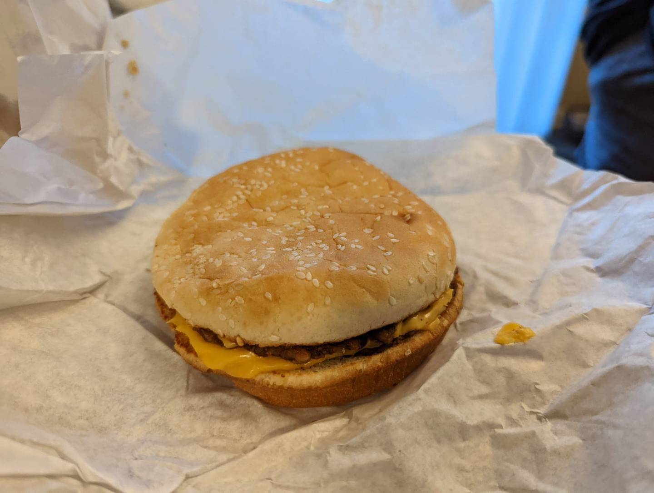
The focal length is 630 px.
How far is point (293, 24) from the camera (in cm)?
30.1
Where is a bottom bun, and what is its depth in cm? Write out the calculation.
Position in the image: (341, 370)
Edges: (192, 366), (455, 319)
Span in pixels = √((455 − 192)² + (366 − 319)²) = 267 px
Real span ≈ 9.4 cm
Depth = focal length × real span / span in pixels = 630 × 9.4 / 267 = 22.2 cm
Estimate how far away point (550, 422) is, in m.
0.199
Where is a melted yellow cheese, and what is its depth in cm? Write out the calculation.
Position in the image: (265, 364)
Edges: (200, 358), (438, 321)
Span in pixels = √((438 − 200)² + (358 − 321)²) = 241 px
Real span ≈ 8.2 cm
Depth = focal length × real span / span in pixels = 630 × 8.2 / 241 = 21.4 cm
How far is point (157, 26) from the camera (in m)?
0.282
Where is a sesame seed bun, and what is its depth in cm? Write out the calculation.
Position in the image: (301, 250)
Edges: (154, 258), (453, 242)
Span in pixels = √((453 − 154)² + (258 − 242)²) = 299 px
Real span ≈ 10.9 cm
Depth = focal length × real span / span in pixels = 630 × 10.9 / 299 = 23.0 cm
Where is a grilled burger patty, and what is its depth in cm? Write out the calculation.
Position in the image: (293, 349)
Edges: (162, 315), (455, 289)
Span in pixels = √((455 − 162)² + (315 − 289)²) = 294 px
Real span ≈ 10.1 cm
Depth = focal length × real span / span in pixels = 630 × 10.1 / 294 = 21.6 cm
